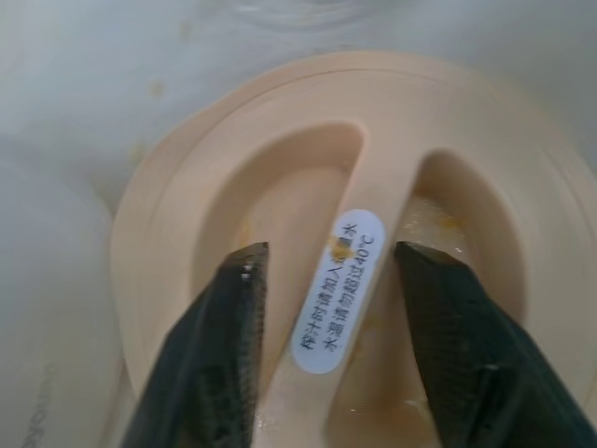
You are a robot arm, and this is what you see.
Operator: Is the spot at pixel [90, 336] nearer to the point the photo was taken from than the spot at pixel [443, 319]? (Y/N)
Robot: N.
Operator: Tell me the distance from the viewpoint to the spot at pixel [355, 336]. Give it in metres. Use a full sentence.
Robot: The spot at pixel [355, 336] has a depth from the camera of 0.083 m.
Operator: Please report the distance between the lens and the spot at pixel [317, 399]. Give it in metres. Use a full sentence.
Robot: The spot at pixel [317, 399] sits 0.082 m from the camera.
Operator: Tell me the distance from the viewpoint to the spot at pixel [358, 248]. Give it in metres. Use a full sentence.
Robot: The camera sees the spot at pixel [358, 248] at a depth of 0.085 m.
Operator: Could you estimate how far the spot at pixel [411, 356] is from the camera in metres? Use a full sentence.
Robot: The distance between the camera and the spot at pixel [411, 356] comes out to 0.096 m.
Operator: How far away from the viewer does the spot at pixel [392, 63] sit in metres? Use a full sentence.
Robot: The scene depth at the spot at pixel [392, 63] is 0.100 m.
